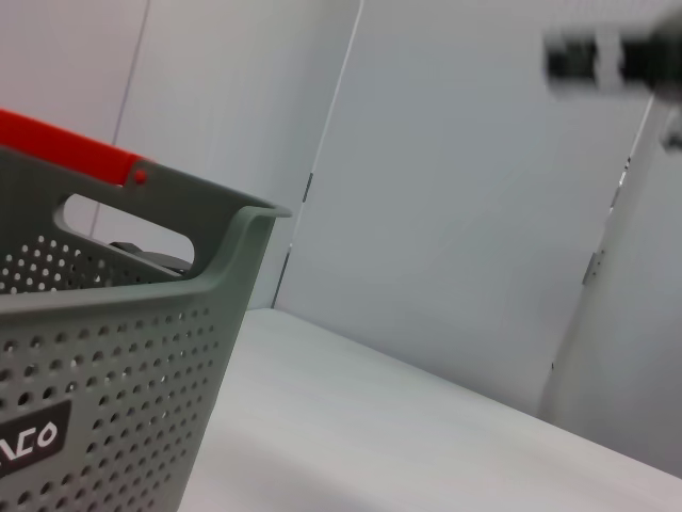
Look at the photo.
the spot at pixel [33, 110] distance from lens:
0.497 m
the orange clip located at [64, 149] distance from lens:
0.439 m
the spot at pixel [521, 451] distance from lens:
0.685 m
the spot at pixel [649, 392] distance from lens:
0.813 m
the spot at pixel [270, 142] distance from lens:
0.811 m
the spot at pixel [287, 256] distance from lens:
0.955 m
